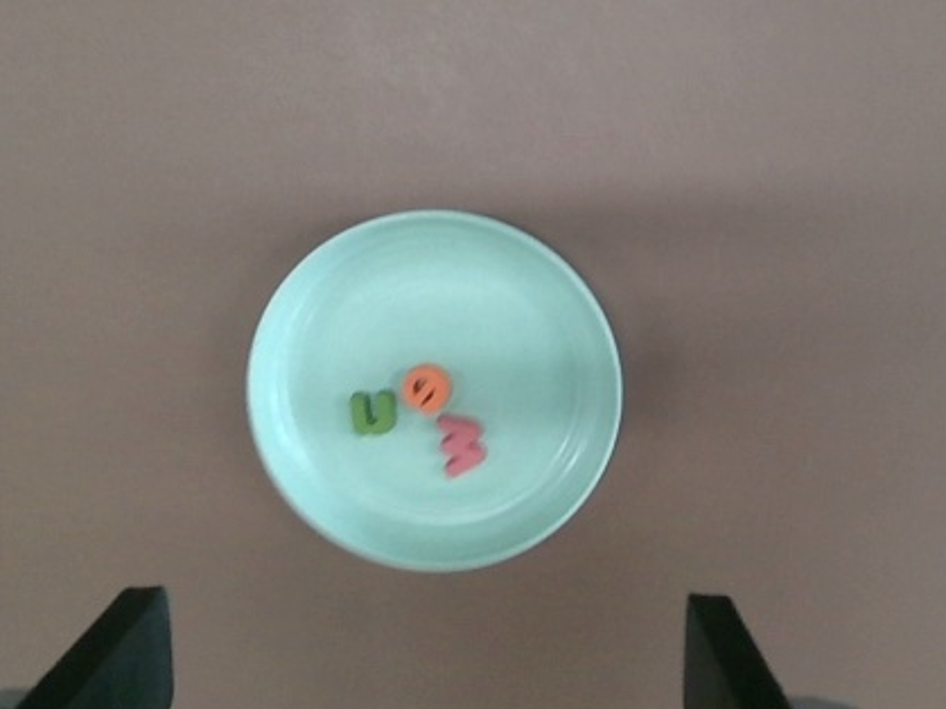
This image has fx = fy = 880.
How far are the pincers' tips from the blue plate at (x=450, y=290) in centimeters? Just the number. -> 31.7
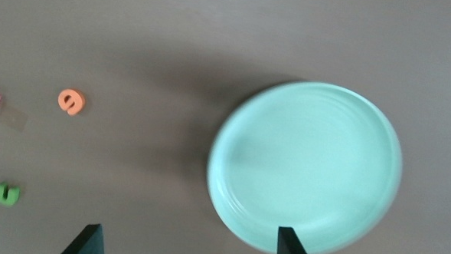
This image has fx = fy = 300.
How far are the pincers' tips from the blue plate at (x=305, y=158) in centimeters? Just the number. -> 20.2
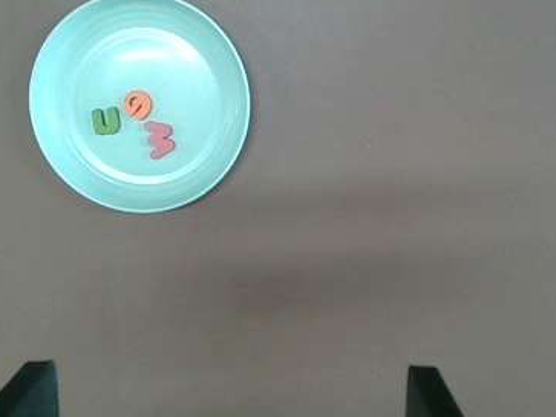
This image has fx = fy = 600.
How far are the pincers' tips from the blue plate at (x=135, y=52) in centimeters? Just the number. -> 43.1
